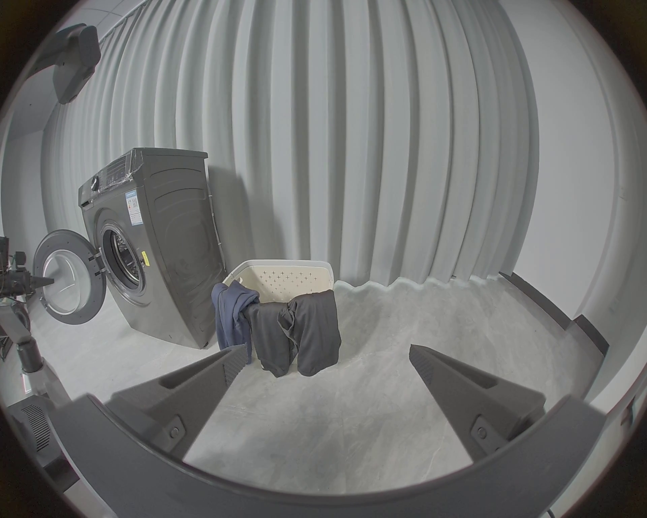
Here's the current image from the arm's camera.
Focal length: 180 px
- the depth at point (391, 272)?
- About 1.066 meters from the camera.
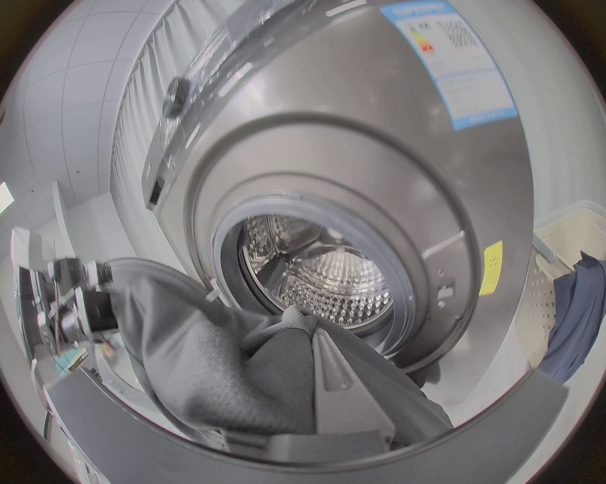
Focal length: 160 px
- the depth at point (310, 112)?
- About 0.107 meters from the camera.
